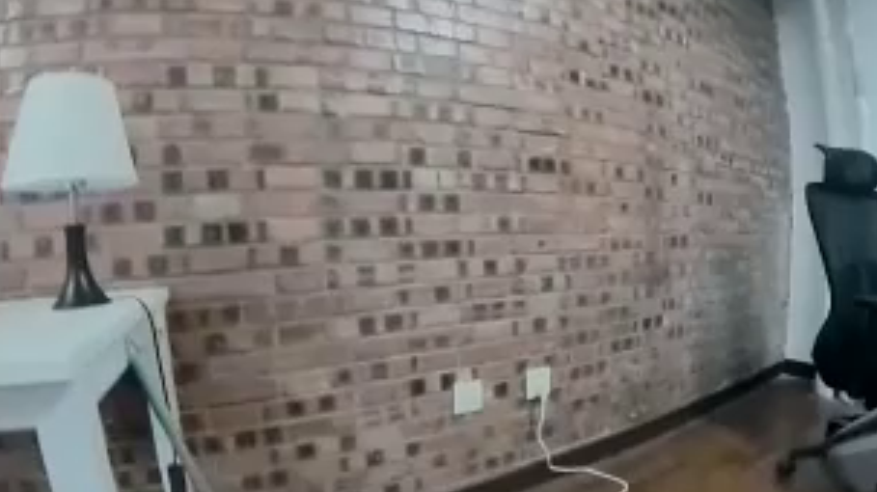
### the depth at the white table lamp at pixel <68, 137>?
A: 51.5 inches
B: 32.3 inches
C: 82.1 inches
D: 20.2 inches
D

